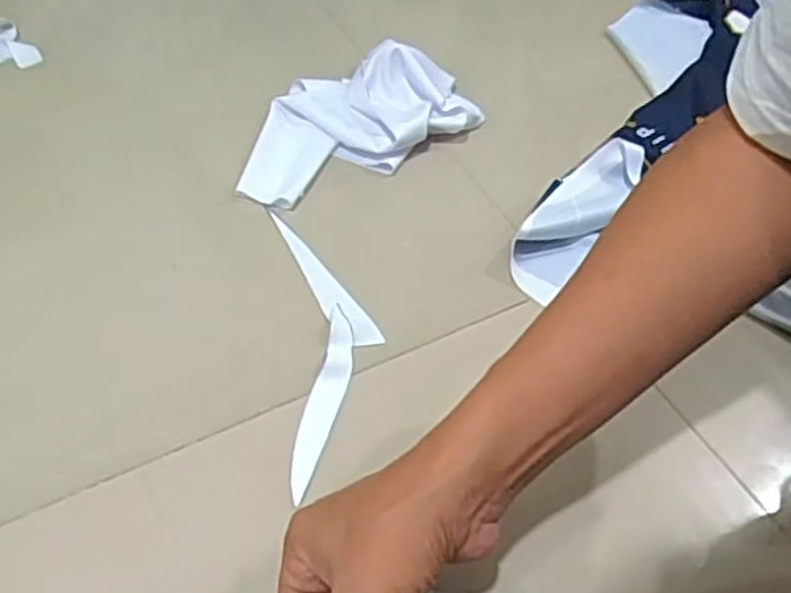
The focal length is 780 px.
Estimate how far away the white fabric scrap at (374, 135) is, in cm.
71.6
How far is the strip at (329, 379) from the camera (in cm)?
57.0
